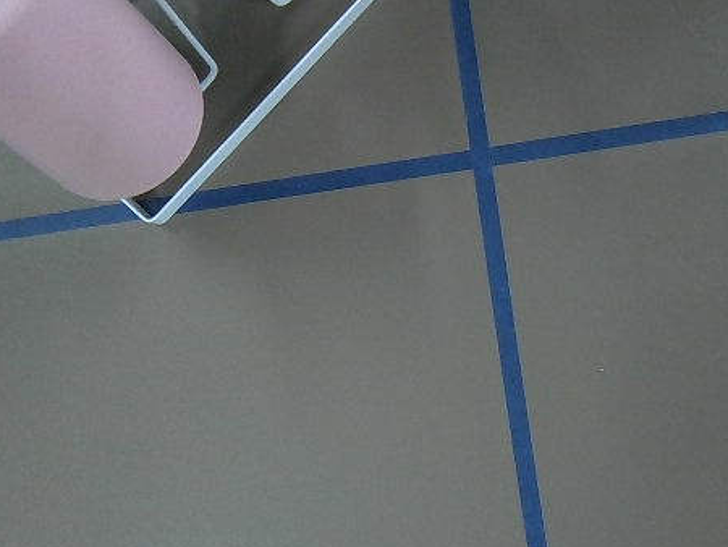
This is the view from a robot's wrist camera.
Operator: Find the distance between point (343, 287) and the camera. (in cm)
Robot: Maybe 39.0cm.
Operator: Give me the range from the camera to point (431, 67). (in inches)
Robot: I'd estimate 15.2in.
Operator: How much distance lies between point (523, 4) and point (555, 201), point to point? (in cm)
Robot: That's roughly 10.2cm.
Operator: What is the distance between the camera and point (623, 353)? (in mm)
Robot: It's roughly 371mm from the lens.
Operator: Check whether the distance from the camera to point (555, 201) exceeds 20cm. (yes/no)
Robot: yes
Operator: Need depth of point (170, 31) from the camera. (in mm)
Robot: I'd say 402mm.
